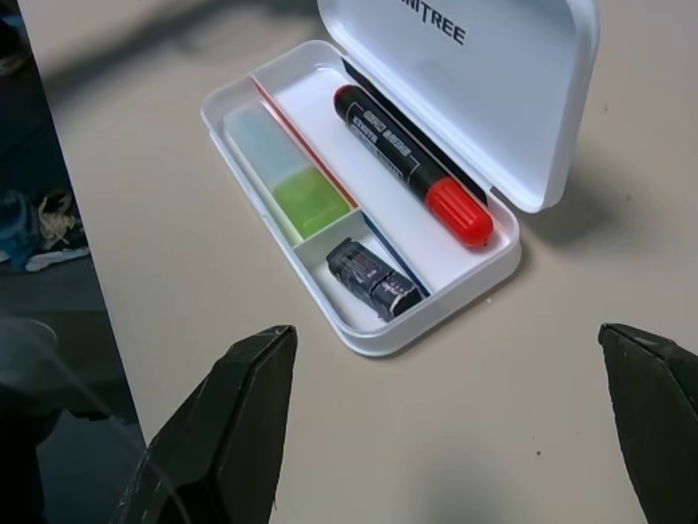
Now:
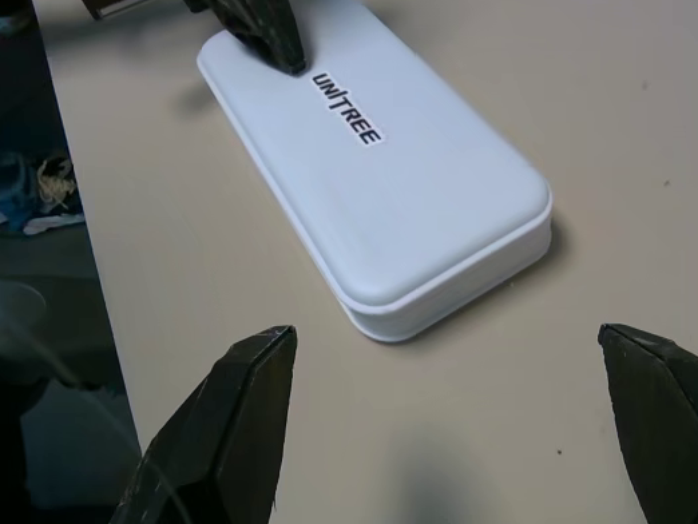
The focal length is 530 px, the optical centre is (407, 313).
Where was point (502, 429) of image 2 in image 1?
[483, 430]
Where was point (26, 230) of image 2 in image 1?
[28, 267]
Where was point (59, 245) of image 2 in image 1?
[61, 280]
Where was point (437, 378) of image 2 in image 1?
[423, 387]
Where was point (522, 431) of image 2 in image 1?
[501, 430]
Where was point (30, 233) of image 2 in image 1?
[32, 269]
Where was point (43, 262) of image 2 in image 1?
[46, 297]
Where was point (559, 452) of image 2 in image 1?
[536, 448]
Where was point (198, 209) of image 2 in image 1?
[197, 241]
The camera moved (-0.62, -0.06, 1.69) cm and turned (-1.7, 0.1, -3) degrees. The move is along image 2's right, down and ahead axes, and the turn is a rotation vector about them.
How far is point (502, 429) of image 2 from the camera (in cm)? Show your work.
Same point in image 1: (483, 430)
Lens distortion: small
Without the rotation = (483, 430) rotated by (1.7, -0.1, 3) degrees = (476, 417)
Disparity in x = 476 − 502 = -26 px
Pixels from centre = 476 − 407 = 69 px
Depth = (focal length × move right − pixels from centre × move ahead) ÷ disparity = (530 × (-0.62) − 69 × 1.69) ÷ (-26) = (-328.6 − 116.61) ÷ (-26) = -445.21 ÷ (-26) = 17.1 cm
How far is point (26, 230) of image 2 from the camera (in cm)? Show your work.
Same point in image 1: (28, 267)
Lens distortion: small
Without the rotation = (28, 267) rotated by (1.7, -0.1, 3) degrees = (29, 231)
Disparity in x = 29 − 26 = 3 px, too small to triangulate
Depth ≈ 121.6 cm
